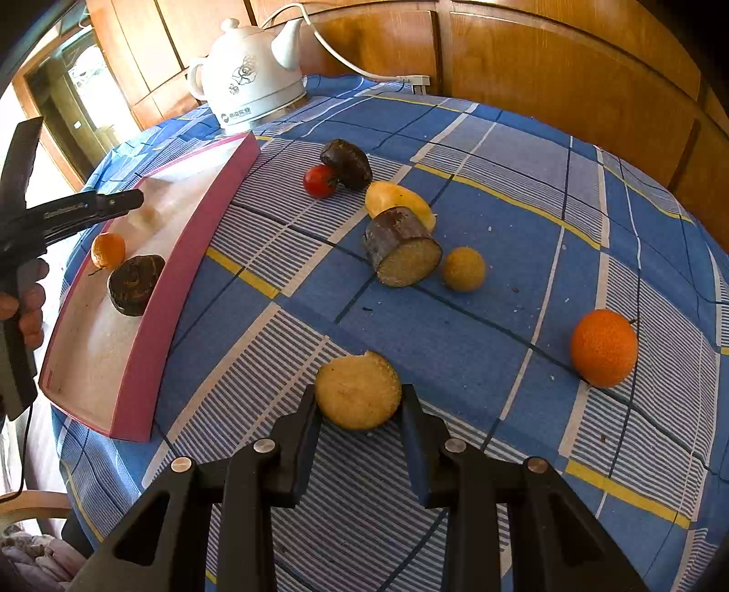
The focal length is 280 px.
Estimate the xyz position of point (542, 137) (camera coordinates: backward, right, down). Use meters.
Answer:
(-0.219, 0.211, -0.207)

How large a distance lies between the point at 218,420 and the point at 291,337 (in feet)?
0.197

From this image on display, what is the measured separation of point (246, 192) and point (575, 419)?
0.292 meters

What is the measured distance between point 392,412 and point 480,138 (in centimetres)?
27.4

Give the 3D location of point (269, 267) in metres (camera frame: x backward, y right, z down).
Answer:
(-0.171, -0.057, -0.032)

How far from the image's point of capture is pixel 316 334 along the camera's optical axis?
0.473 ft

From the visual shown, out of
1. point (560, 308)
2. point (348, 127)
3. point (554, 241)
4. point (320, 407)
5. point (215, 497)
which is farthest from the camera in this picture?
point (348, 127)

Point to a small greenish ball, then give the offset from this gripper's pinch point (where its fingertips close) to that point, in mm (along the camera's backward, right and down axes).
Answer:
[465, 269], offset (-4, 53, -61)

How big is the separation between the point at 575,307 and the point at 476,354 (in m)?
0.075

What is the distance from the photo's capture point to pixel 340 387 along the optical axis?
0.105 meters

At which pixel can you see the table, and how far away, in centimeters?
(524, 237), 15.9 centimeters

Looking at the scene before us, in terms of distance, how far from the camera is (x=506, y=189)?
0.598ft

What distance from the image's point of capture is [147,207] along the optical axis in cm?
26.0

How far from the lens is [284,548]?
91 millimetres

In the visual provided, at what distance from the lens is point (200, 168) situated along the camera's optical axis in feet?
0.866

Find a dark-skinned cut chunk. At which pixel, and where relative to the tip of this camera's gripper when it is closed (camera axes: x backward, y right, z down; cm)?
(401, 248), offset (0.1, 1.9, -6.9)

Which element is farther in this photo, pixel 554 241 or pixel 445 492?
pixel 554 241

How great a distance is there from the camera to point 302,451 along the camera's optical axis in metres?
0.079

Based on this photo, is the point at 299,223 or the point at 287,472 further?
the point at 299,223

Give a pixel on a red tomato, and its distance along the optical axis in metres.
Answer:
(320,181), 0.183 metres

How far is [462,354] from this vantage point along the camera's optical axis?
130mm

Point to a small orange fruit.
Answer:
(108, 251)
